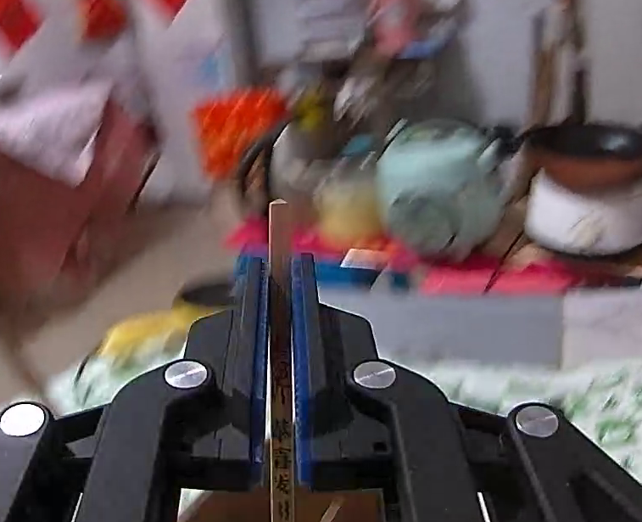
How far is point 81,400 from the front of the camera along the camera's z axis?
57.8cm

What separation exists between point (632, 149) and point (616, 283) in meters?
0.219

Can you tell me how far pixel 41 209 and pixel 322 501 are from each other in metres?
1.627

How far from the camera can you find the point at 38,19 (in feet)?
7.544

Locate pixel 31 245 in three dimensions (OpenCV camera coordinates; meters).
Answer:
(-0.964, -0.011, 1.570)

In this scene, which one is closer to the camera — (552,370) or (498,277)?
(552,370)

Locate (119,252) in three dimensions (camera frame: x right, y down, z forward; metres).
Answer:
(-0.913, -0.013, 2.263)

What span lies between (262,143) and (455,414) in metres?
1.018

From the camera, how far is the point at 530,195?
0.945m

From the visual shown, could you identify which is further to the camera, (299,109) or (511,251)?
(299,109)

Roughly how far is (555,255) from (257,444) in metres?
0.830

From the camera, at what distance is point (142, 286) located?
76.75 inches

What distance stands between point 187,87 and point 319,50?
2.552 ft

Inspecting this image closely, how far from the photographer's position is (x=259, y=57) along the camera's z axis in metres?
2.501

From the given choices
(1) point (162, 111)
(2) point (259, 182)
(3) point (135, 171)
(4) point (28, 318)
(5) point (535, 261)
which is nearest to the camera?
(5) point (535, 261)

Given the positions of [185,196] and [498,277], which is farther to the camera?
[185,196]

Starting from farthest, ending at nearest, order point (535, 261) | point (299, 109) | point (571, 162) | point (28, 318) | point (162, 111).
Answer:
point (162, 111) → point (299, 109) → point (28, 318) → point (535, 261) → point (571, 162)

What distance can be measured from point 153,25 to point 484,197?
2.159 meters

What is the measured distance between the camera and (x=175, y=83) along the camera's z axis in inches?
97.18

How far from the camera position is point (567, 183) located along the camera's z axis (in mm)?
741

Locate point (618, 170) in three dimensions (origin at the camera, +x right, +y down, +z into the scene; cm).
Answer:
(44.8, -11.1, 68.5)

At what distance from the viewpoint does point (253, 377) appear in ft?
0.287

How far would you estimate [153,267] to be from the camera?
6.851 feet
